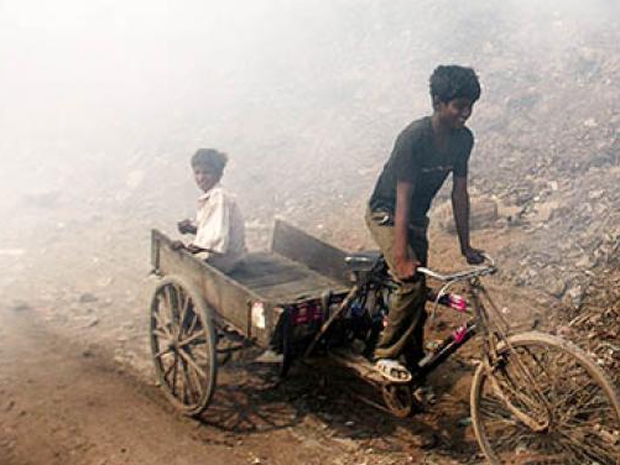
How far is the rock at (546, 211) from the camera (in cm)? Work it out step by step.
Edges: (530, 216), (563, 207)
Actual span ~ 38.1 cm
Span in pixels = sqrt((563 - 530)**2 + (216 - 207)**2) = 34 px
Focal length ~ 680 px
Depth = focal length * actual span / span in pixels = 680 * 38.1 / 34 = 762.0 cm
